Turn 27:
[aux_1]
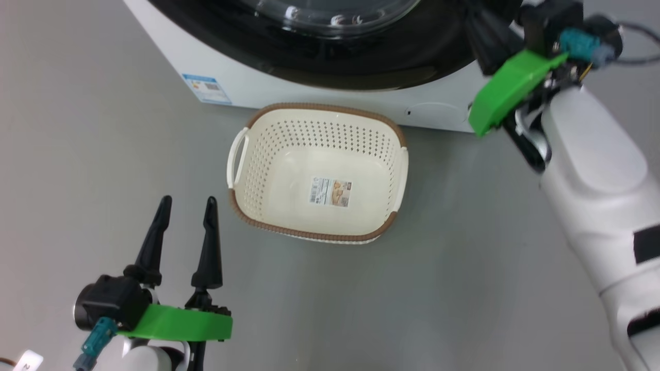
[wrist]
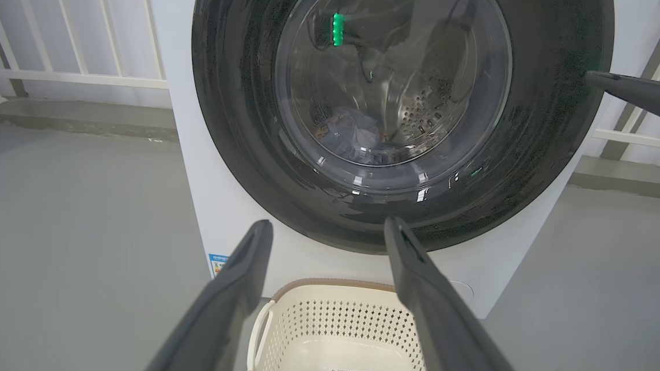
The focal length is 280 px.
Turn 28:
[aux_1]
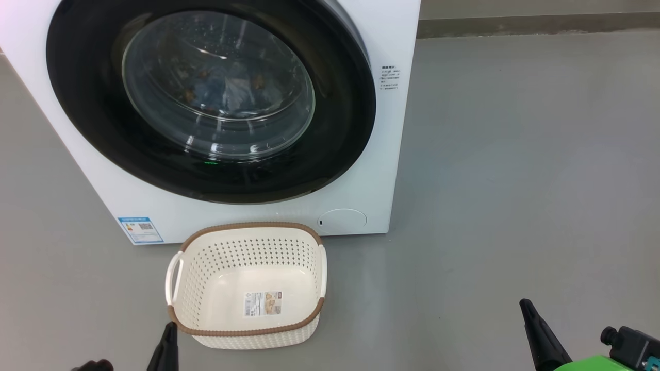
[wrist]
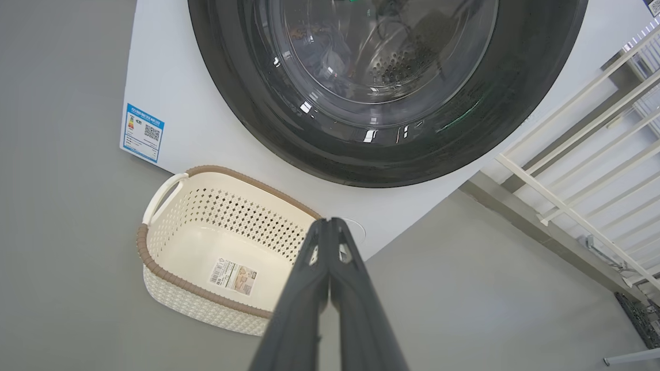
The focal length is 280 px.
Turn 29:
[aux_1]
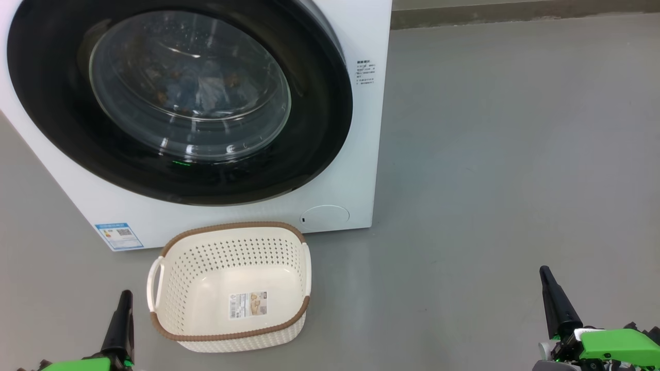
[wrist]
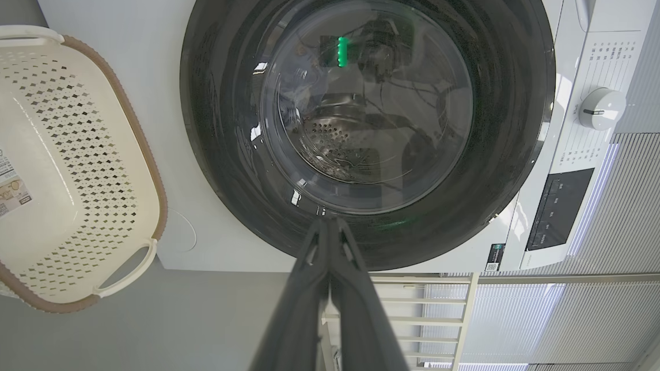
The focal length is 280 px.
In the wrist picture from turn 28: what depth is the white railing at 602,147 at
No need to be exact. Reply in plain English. 49 in from the camera.
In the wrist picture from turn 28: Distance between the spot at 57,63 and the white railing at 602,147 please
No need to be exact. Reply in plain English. ~78 in
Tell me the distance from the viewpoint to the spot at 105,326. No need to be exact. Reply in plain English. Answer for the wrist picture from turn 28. Its depth is about 15 in.
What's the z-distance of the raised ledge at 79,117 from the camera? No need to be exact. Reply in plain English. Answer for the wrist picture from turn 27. It's roughly 45 in from the lens.
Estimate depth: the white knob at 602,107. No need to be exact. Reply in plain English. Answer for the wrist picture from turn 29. It's roughly 12 in from the lens.
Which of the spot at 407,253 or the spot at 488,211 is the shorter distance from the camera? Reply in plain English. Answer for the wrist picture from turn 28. Going with the spot at 407,253.
